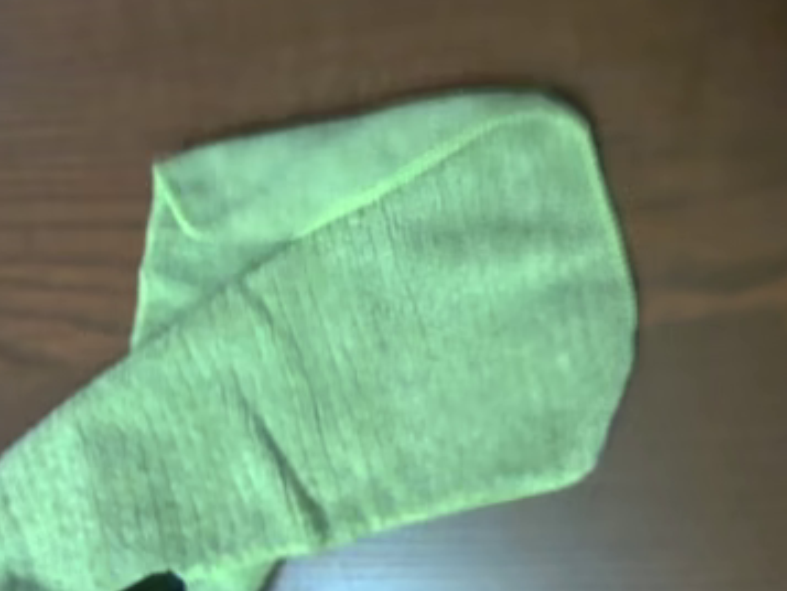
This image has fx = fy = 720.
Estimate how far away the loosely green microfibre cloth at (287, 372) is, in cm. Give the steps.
True size ~ 17.0 cm
Endpoints: (177, 157), (369, 532)
Size in pixels = sqrt((369 - 177)**2 + (532 - 157)**2) = 421 px
Distance = focal length * true size / size in pixels = 720 * 17.0 / 421 = 29.1 cm
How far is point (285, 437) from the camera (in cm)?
29.0
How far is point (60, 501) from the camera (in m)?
0.302
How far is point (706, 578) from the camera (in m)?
0.281
